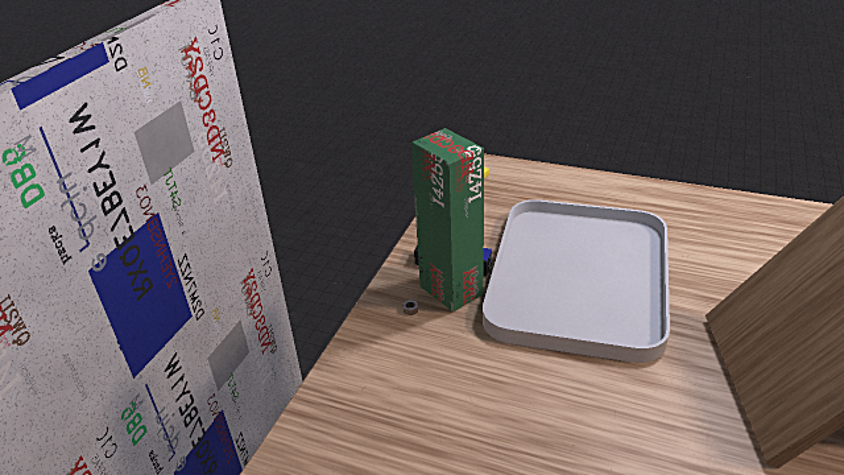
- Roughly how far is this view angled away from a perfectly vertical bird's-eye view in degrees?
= 54
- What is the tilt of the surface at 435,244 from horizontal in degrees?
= 90
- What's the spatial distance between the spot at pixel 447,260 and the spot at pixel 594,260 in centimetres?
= 16.3
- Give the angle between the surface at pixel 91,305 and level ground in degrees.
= 90
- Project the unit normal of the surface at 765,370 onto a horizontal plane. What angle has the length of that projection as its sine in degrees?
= 57
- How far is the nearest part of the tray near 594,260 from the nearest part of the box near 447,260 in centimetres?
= 0.6
